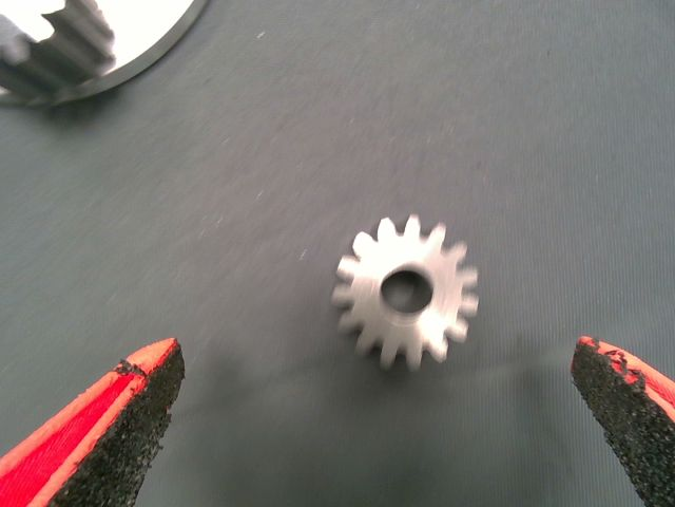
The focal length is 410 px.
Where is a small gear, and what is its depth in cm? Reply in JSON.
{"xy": [411, 333], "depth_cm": 11.4}
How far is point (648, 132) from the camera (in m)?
0.138
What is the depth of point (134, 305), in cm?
13.4
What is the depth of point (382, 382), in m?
0.137
